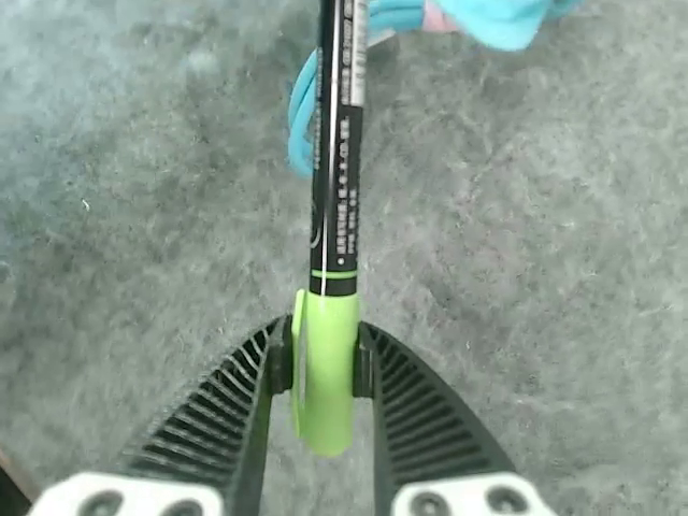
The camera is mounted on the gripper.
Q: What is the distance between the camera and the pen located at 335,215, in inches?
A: Somewhere near 4.7 inches.
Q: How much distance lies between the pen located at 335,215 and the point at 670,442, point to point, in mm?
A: roughly 232 millimetres
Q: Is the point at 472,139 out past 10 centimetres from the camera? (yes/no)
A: Yes.
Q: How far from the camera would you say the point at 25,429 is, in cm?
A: The depth is 21.1 centimetres.
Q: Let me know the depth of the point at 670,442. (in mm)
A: Its depth is about 246 millimetres.
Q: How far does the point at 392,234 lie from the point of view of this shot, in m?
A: Roughly 0.226 metres.
